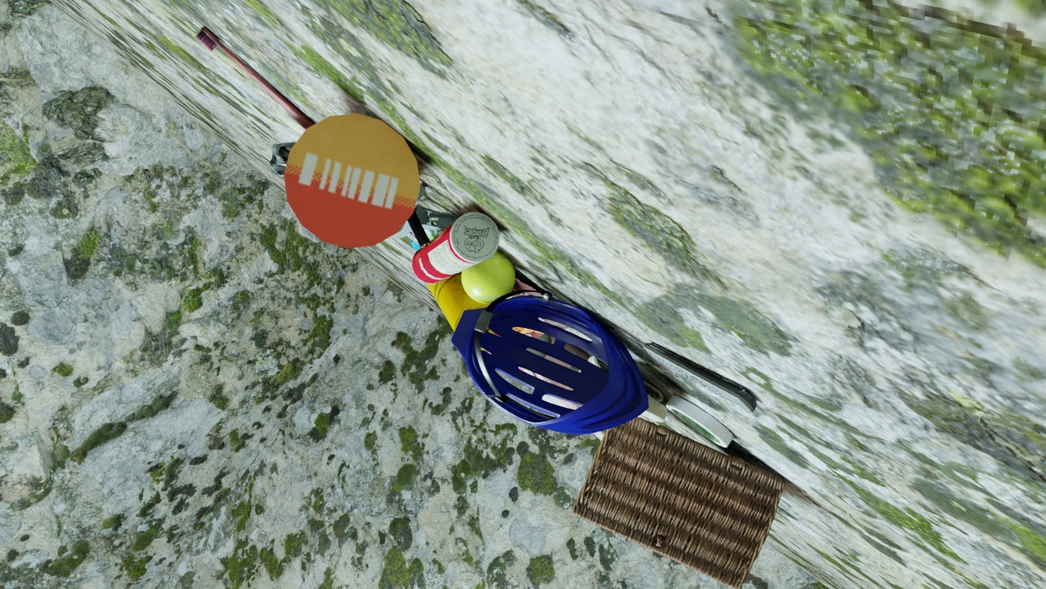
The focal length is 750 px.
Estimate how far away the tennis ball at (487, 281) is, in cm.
90.9
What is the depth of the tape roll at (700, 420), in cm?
99.4
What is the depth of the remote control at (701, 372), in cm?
74.5
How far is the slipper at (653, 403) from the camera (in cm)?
104.4
